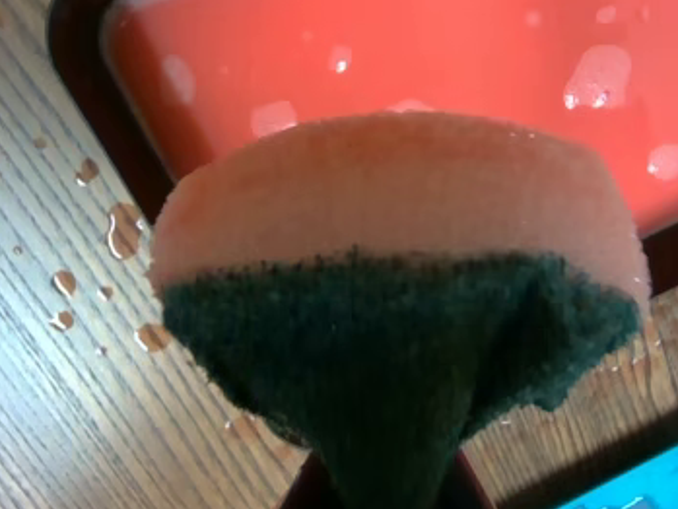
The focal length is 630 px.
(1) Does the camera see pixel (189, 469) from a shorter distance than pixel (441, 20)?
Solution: no
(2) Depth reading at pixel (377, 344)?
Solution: 66 mm
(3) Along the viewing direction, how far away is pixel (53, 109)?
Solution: 234 mm
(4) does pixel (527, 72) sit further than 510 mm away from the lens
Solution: no
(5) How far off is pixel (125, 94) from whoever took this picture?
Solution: 226 mm
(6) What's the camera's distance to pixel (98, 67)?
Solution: 216 mm
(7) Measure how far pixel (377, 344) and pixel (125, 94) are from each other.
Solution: 190 mm
